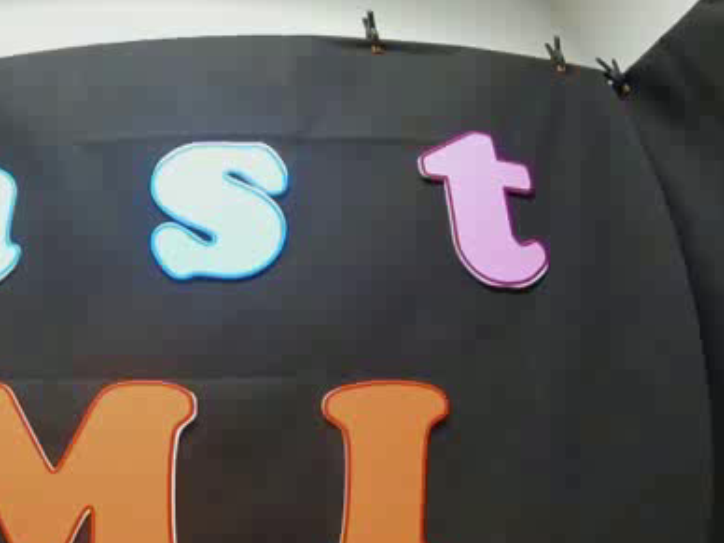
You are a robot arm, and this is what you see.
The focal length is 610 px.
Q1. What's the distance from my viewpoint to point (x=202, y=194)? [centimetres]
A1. Roughly 75.3 cm

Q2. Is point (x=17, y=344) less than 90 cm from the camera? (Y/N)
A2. Y

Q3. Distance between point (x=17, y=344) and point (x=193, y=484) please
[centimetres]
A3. Roughly 29.7 cm

